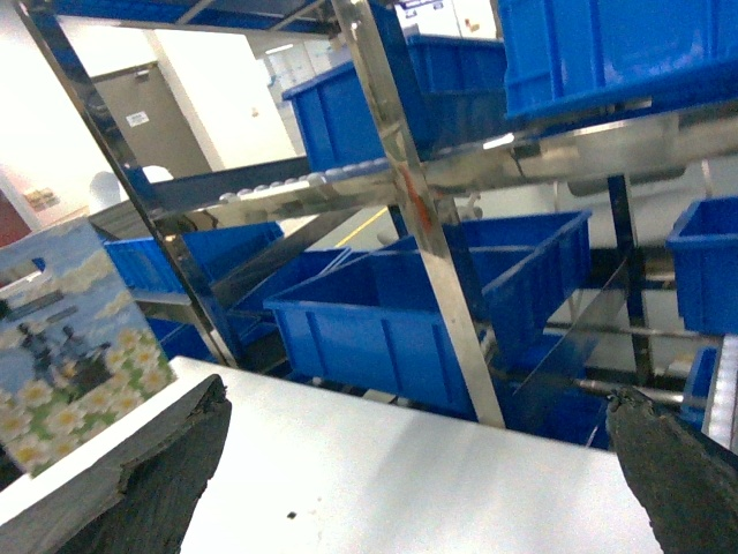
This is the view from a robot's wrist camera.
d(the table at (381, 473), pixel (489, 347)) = 8.5 inches.
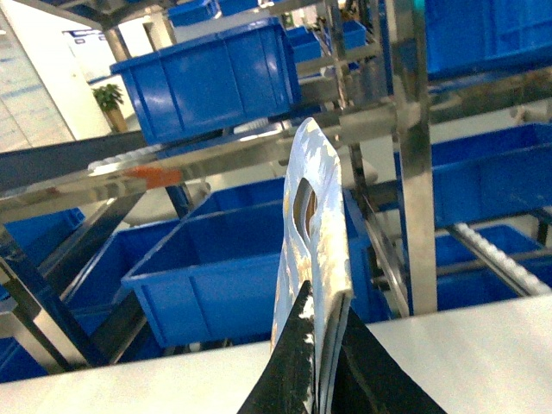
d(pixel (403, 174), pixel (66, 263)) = 27.2 inches.
